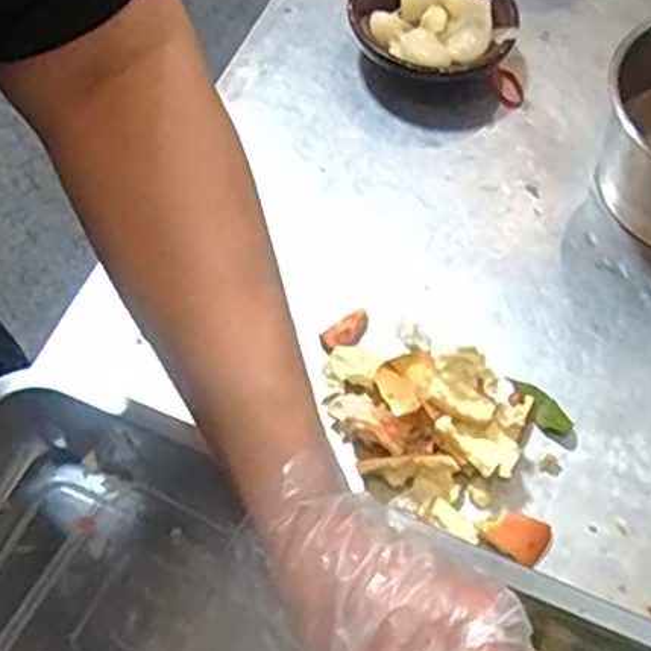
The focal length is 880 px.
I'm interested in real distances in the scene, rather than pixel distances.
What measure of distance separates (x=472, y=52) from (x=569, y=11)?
0.118 m

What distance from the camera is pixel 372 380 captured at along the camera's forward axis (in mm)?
498

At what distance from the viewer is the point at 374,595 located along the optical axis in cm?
30.7

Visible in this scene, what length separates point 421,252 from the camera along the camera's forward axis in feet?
1.852

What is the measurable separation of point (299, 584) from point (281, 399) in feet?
0.223

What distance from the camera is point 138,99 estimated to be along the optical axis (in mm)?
330

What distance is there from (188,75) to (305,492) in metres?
0.165

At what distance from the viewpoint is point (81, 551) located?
459mm

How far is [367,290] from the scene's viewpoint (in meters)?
0.546

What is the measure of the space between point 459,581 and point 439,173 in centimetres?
35.4

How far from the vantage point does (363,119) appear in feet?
2.044

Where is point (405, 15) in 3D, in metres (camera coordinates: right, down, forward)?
(0.060, -0.231, 0.648)

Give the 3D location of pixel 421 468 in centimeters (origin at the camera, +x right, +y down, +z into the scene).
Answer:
(5.1, 7.6, 46.6)

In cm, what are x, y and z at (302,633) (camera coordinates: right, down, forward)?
(-0.8, 11.1, 31.6)

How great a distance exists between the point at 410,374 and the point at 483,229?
5.24 inches

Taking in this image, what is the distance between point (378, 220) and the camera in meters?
0.578

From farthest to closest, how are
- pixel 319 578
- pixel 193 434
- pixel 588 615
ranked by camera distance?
pixel 193 434 → pixel 588 615 → pixel 319 578

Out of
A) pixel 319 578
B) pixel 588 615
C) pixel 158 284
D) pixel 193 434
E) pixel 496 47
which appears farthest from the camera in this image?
pixel 496 47

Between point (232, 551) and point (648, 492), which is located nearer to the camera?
point (232, 551)

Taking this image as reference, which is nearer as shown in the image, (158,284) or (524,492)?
(158,284)

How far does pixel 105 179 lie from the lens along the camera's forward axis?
340 millimetres

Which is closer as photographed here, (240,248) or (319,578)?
(319,578)

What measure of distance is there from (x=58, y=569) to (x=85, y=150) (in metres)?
0.227
